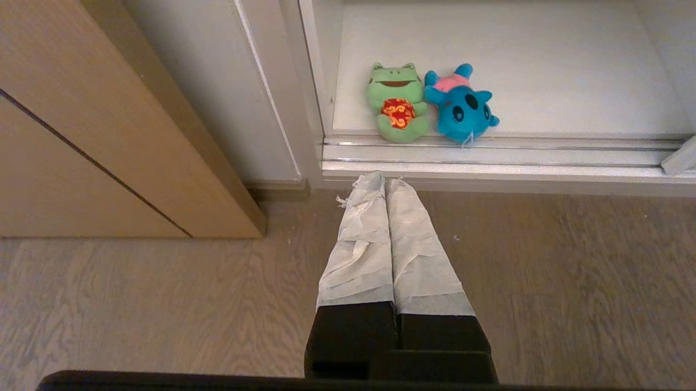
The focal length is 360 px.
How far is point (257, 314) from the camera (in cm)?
67.5
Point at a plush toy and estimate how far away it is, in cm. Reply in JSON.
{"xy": [395, 86], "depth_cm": 71.8}
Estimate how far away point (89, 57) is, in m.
0.309
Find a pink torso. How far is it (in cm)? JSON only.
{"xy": [453, 80], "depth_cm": 72.5}
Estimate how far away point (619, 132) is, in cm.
73.7
